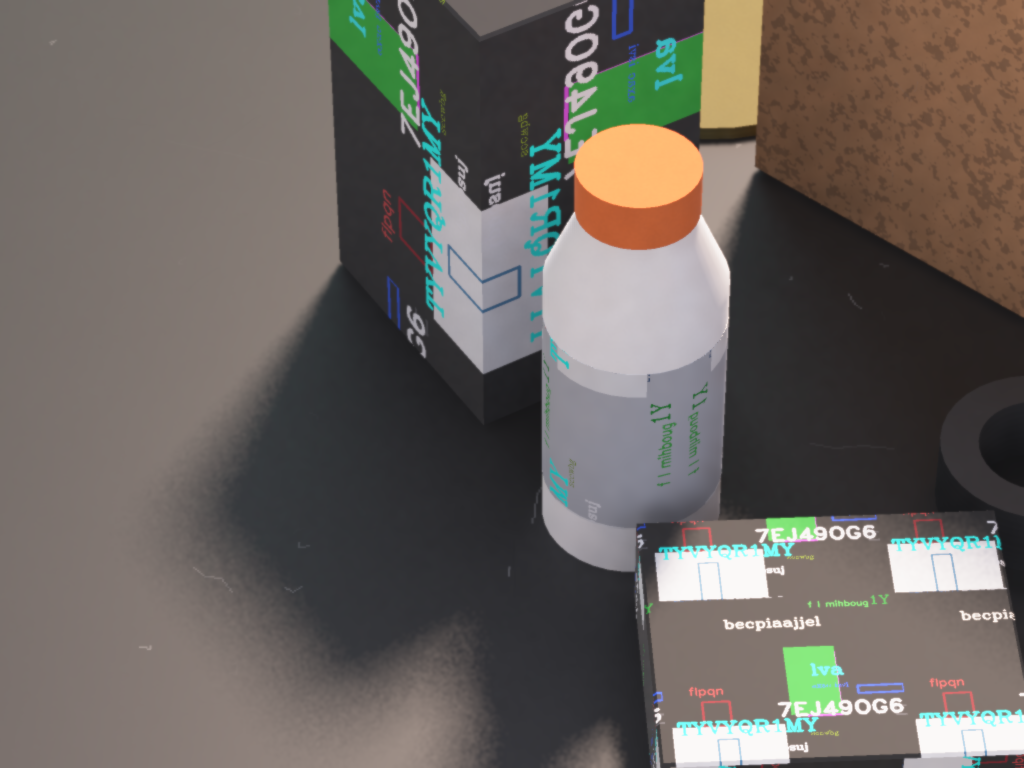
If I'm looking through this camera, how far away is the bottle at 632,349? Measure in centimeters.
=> Approximately 94 cm.
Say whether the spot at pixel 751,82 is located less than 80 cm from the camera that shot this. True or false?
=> False
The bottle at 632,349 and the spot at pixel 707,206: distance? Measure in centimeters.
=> I get 16 cm.
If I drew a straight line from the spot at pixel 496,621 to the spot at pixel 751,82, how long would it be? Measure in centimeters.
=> Approximately 22 cm.
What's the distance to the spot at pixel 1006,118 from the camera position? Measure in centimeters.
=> 102 cm.
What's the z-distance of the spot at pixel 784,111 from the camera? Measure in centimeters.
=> 108 cm.
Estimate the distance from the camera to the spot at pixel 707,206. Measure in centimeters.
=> Depth: 109 cm.
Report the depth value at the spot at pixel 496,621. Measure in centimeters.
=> It's about 98 cm away.
